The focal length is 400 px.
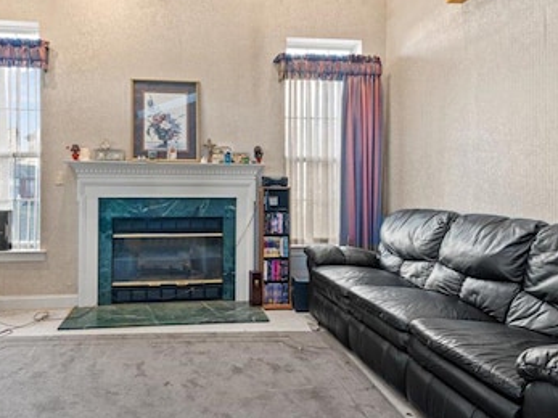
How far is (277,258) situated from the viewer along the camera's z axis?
13.3 feet

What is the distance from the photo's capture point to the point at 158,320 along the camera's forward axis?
11.3 ft

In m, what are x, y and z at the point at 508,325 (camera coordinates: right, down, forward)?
(1.18, 0.59, 2.47)

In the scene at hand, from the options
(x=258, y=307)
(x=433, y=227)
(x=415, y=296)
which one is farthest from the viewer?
(x=258, y=307)

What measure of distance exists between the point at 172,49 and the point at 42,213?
2.09 meters

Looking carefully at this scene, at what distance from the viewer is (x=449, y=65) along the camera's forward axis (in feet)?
11.6

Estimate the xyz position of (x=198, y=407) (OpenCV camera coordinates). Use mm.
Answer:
(-455, 1044, 2236)

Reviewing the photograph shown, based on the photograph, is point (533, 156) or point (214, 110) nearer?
point (533, 156)

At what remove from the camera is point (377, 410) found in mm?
2370

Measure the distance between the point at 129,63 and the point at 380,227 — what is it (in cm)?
304

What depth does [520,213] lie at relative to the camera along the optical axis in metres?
2.97

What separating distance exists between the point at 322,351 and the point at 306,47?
9.99 ft

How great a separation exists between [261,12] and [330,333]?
3155 mm

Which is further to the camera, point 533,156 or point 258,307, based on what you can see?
point 258,307

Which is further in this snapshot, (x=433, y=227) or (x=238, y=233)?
(x=238, y=233)

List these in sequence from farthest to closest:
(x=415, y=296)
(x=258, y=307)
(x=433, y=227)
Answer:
(x=258, y=307) > (x=433, y=227) > (x=415, y=296)

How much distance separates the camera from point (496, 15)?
3024 mm

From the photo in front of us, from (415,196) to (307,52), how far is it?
1873 millimetres

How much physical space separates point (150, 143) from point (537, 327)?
3215mm

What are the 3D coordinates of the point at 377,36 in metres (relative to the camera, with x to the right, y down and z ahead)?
(1.03, -1.90, 4.42)

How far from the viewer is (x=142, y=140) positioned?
150 inches

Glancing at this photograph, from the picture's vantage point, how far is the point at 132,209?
380cm

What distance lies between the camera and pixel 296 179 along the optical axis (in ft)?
14.2
